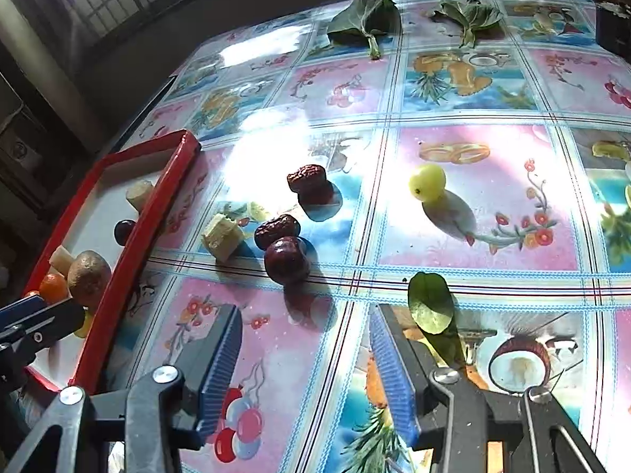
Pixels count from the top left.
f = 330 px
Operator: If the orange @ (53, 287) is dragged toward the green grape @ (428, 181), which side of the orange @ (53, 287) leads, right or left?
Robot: right
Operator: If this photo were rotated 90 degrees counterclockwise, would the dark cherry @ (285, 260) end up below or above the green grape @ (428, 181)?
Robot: below
